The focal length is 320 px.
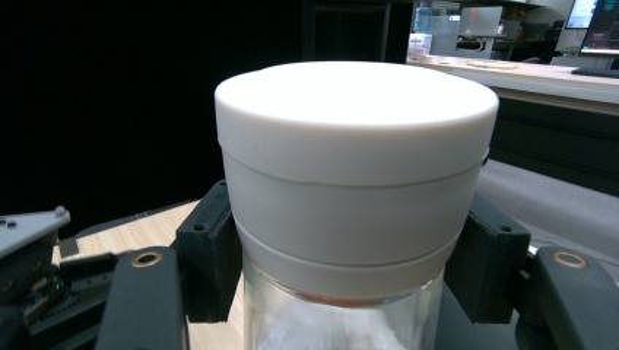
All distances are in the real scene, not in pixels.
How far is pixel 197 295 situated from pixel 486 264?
68mm

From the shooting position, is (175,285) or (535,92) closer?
(175,285)

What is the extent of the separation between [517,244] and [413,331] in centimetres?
3.0

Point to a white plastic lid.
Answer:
(356,121)

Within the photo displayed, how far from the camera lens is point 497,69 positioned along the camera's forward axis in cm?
144.1

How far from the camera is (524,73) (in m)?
1.365

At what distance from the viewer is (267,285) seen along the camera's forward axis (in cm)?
6.7

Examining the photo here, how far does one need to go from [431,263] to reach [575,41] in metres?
4.744

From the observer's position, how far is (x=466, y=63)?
1.679 m

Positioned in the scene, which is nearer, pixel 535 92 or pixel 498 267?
pixel 498 267

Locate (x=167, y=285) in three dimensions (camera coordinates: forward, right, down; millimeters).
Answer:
(59, -27, 21)

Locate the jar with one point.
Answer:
(351, 219)

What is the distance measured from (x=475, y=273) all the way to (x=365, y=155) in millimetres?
51

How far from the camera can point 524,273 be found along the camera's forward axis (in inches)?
2.83

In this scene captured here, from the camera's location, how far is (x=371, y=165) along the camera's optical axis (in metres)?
0.048

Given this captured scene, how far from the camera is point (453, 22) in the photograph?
4.035m

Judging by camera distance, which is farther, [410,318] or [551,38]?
[551,38]

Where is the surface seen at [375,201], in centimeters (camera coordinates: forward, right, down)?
(5.0, 1.1, 0.4)

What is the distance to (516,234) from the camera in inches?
2.75
